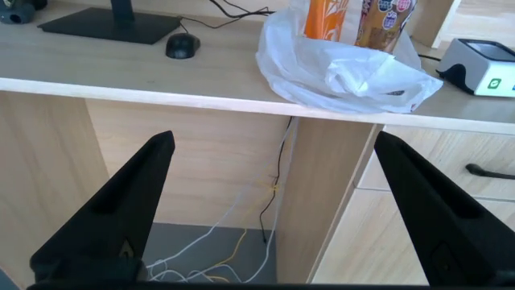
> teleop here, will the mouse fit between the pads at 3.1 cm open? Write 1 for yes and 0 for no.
0
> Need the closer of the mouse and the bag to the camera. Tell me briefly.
Looks like the bag.
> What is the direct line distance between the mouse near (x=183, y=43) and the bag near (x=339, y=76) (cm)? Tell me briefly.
That's roughly 30.4 cm.
